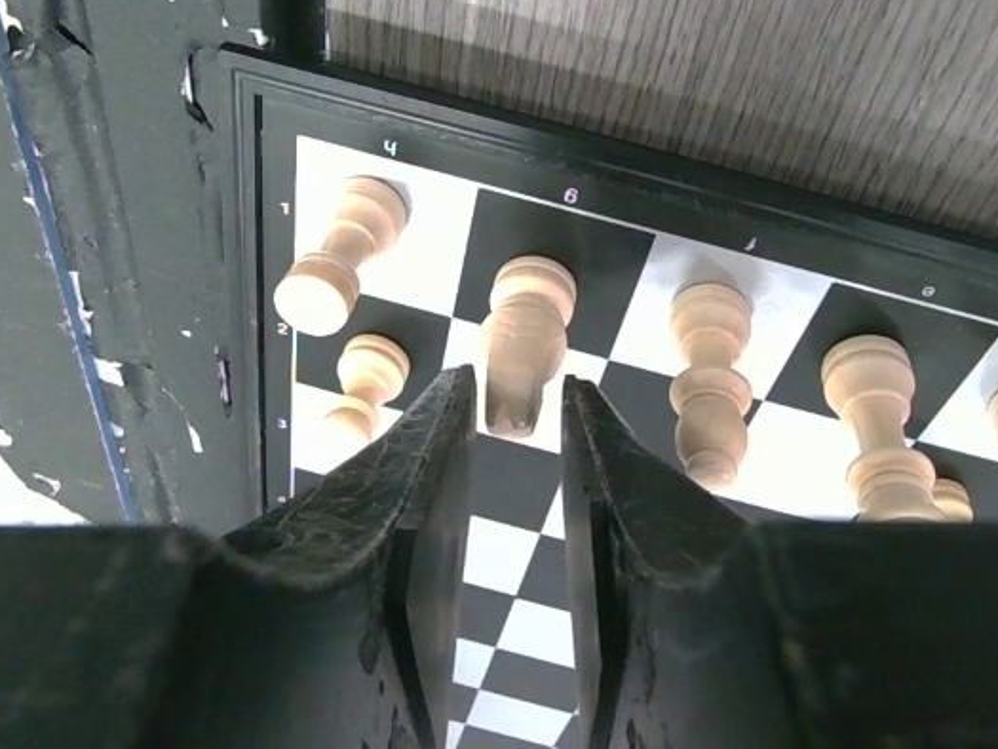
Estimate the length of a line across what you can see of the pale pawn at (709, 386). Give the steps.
Real size ≈ 1.4 cm
Opposite edges: (670, 386), (749, 386)
Apparent size = 749 - 670 = 79 px
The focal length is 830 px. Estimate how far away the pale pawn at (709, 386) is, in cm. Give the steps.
Depth = focal length × real size / apparent size = 830 × 1.4 / 79 = 14.7 cm
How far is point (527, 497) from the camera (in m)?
0.219
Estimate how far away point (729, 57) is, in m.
0.156
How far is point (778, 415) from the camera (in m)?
0.184
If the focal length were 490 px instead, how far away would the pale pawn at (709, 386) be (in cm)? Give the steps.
Depth = focal length × real size / apparent size = 490 × 1.4 / 79 = 8.7 cm
